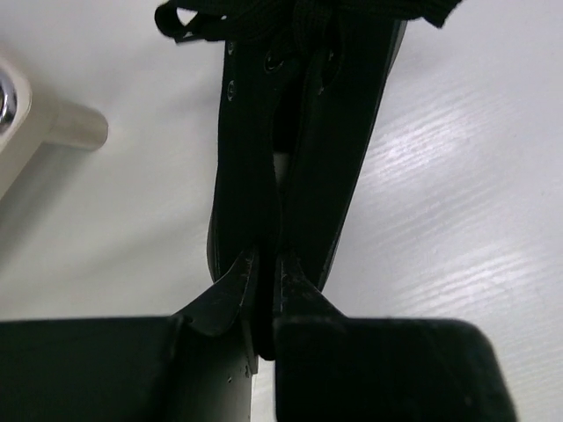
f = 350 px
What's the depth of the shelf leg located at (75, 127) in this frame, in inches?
roughly 6.6 in

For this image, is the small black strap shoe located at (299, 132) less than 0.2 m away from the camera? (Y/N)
Y

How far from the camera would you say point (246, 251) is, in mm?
roughly 134 mm

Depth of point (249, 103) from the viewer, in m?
roughly 0.122 m

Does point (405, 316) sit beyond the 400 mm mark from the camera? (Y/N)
N

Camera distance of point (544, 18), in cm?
roughly 16.6 cm

